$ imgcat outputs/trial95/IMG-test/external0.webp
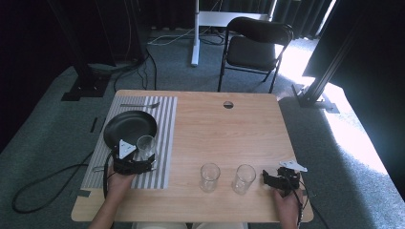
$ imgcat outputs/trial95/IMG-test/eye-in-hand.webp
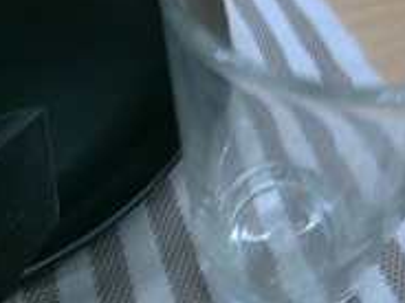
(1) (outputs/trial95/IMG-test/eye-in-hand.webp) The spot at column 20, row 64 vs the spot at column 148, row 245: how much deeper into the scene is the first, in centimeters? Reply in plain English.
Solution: Seen from the camera, the spot at column 20, row 64 lies further off than the spot at column 148, row 245 by about 4.5 cm.
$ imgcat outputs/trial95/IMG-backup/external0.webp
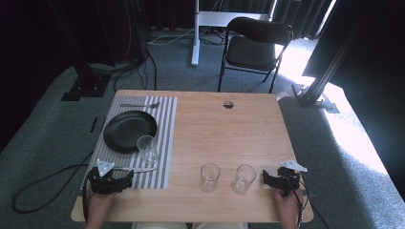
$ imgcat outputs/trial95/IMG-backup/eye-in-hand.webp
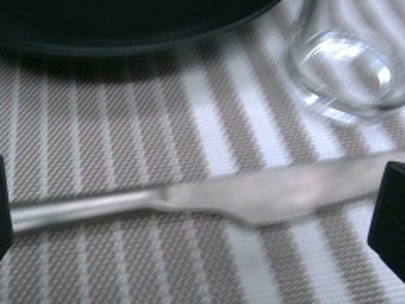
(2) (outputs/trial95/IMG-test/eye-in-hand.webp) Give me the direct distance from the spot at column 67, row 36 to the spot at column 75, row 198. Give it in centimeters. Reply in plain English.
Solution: The straight-line distance between the spot at column 67, row 36 and the spot at column 75, row 198 is 9.2 cm.
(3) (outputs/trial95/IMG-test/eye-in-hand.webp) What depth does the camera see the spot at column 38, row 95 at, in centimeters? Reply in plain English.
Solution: The spot at column 38, row 95 is at a depth of 20.5 cm.
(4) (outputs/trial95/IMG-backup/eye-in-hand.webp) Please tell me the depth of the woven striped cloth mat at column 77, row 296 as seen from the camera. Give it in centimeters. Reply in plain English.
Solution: The estimated depth of the woven striped cloth mat at column 77, row 296 from the camera is 11.3 cm.
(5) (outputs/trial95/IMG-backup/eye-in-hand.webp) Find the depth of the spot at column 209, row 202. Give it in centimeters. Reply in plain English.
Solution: From where the picture was taken, the spot at column 209, row 202 is about 13.3 cm away.
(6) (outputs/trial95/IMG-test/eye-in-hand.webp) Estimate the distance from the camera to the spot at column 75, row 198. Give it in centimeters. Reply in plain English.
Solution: The spot at column 75, row 198 is at a depth of 16.5 cm.
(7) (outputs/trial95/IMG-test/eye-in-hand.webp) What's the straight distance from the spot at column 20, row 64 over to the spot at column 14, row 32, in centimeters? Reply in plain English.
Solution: A straight line from the spot at column 20, row 64 to the spot at column 14, row 32 would be 2.1 cm long.
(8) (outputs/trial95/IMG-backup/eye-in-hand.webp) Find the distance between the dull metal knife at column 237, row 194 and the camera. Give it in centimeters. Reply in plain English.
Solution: The distance between the lens and the dull metal knife at column 237, row 194 is 13.7 cm.
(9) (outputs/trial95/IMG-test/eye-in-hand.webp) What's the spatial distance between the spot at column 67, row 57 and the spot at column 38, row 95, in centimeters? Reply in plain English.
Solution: The estimated distance from the spot at column 38, row 95 to the spot at column 67, row 57 is 2.2 cm.
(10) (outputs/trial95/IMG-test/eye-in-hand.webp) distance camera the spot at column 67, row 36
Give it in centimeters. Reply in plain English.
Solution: Looking through the camera, the spot at column 67, row 36 is about 22.3 cm away.
